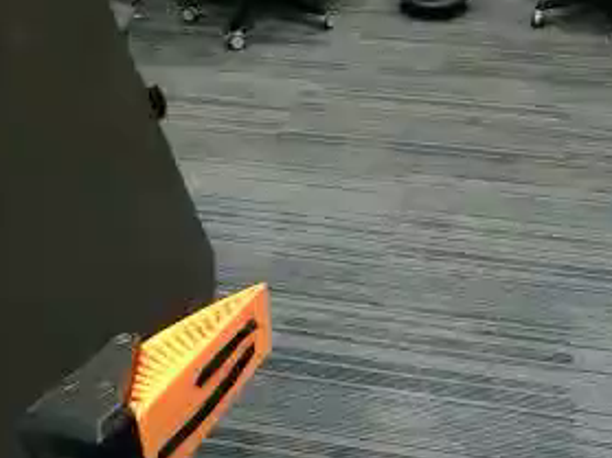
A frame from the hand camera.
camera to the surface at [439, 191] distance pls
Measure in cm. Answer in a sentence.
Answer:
In camera coordinates, the surface at [439, 191] has a depth of 142 cm.
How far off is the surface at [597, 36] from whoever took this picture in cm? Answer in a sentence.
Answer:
Along the camera's viewing axis, the surface at [597, 36] is 188 cm out.
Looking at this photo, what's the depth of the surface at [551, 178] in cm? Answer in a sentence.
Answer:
In camera coordinates, the surface at [551, 178] has a depth of 137 cm.
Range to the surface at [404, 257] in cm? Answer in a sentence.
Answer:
Seen from the camera, the surface at [404, 257] lies at a depth of 128 cm.
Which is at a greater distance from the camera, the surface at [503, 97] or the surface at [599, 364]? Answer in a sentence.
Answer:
Comparing the surface at [599, 364] and the surface at [503, 97], the more distant object is the surface at [503, 97].
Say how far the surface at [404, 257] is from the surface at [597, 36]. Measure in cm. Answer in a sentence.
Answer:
Taking depth into account, the surface at [404, 257] and the surface at [597, 36] are 141 cm apart.
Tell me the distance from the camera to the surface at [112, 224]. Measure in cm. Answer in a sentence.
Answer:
Seen from the camera, the surface at [112, 224] lies at a depth of 86 cm.
